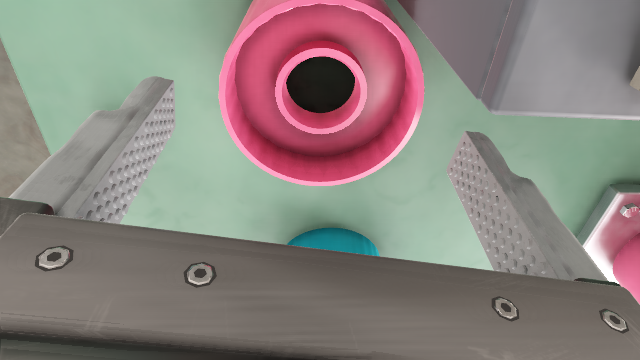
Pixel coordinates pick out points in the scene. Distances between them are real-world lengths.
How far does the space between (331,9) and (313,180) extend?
78mm

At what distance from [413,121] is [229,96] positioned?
0.08m

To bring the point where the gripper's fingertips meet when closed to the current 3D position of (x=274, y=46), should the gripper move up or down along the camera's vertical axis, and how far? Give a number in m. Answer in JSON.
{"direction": "up", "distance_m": 0.040}

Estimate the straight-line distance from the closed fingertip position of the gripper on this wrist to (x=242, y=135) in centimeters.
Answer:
4.6

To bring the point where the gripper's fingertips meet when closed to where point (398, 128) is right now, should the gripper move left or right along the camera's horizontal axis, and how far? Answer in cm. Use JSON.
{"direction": "right", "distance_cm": 3.7}

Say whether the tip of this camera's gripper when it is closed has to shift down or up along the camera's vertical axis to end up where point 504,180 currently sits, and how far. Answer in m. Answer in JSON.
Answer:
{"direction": "down", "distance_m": 0.020}

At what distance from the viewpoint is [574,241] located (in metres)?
0.11

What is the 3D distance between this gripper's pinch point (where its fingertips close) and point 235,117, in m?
0.05

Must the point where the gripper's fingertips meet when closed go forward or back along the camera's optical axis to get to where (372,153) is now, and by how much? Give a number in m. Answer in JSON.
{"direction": "forward", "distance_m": 0.043}

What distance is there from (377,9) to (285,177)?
0.09 metres

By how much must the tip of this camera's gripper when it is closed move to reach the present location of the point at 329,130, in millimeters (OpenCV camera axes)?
(4, -4, 37)

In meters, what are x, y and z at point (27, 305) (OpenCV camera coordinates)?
(-0.038, 0.016, 0.050)

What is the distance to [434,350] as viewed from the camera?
2.22 inches

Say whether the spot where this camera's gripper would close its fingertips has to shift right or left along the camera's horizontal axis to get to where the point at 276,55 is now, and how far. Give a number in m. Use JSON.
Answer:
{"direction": "left", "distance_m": 0.020}

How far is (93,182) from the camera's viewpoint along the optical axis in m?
0.09

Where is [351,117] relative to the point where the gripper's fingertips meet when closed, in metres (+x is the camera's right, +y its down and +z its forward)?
(0.014, -0.010, 0.033)

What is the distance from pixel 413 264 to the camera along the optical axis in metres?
0.07

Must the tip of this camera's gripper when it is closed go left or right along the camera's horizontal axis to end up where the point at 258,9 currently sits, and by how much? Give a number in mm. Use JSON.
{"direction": "left", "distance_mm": 25}

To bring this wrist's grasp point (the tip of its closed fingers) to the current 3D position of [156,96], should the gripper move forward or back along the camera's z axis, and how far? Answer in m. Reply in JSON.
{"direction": "back", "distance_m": 0.025}

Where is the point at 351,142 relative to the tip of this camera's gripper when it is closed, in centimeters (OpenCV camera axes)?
(1.6, 0.0, 5.3)
